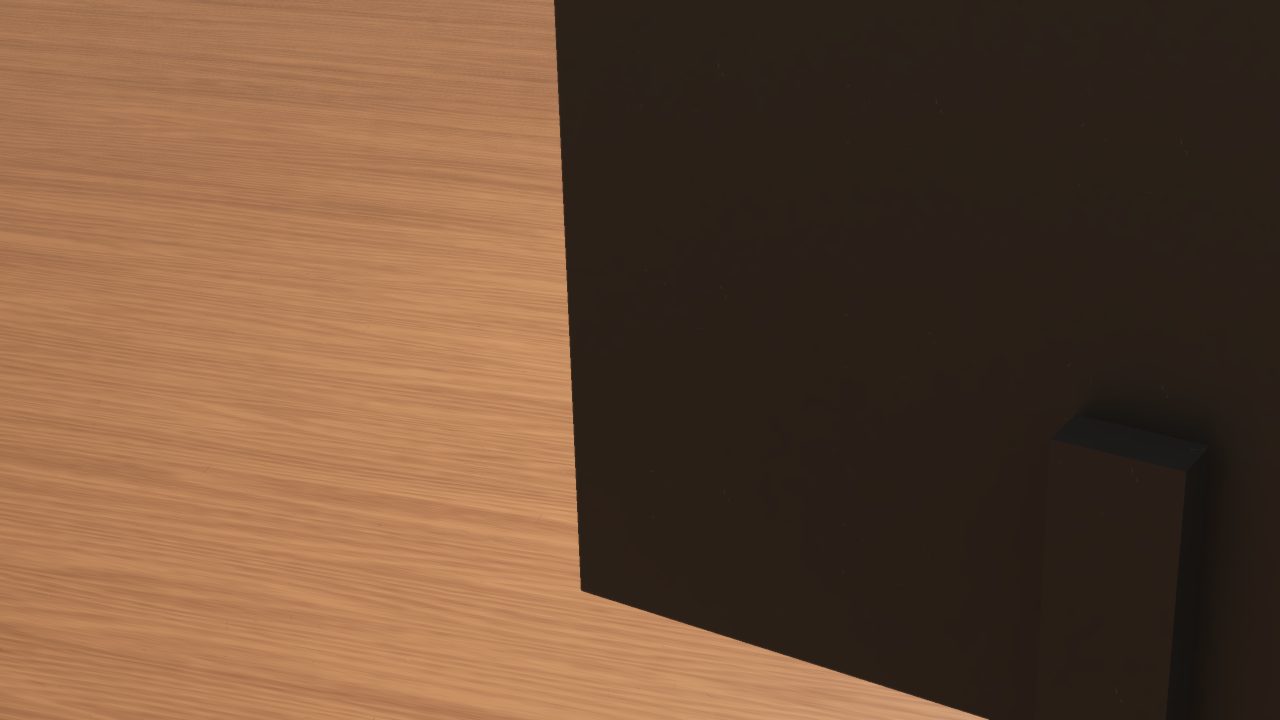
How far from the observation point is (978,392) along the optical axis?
2.993 feet

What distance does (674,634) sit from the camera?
1.276 metres

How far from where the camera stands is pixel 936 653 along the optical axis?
97.4 centimetres

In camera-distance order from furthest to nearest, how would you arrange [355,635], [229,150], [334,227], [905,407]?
[229,150], [334,227], [355,635], [905,407]

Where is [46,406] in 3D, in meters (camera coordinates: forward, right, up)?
(1.574, -0.416, -0.033)

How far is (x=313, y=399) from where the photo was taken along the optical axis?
1572 millimetres

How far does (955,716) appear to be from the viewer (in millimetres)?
1194

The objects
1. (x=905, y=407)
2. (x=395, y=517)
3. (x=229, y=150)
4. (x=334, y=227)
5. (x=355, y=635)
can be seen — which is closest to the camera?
(x=905, y=407)

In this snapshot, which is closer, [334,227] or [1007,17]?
[1007,17]

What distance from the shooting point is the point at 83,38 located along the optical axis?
2.403m

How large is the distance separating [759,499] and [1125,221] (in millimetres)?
229

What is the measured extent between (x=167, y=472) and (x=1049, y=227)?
78.0 centimetres

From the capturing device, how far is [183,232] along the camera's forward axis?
6.144 ft

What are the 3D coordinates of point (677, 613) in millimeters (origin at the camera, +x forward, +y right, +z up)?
(1050, 18, -119)

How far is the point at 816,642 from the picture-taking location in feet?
3.312

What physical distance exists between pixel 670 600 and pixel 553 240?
0.815 metres

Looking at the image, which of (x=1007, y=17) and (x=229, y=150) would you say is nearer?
(x=1007, y=17)

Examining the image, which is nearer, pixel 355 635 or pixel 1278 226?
pixel 1278 226

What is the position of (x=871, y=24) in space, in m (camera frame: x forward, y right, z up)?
(0.877, 0.090, 0.131)

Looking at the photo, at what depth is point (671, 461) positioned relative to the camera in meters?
1.018

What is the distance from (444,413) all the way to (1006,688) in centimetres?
66.2

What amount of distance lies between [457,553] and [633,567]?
33.2 cm

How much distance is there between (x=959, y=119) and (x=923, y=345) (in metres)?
0.100
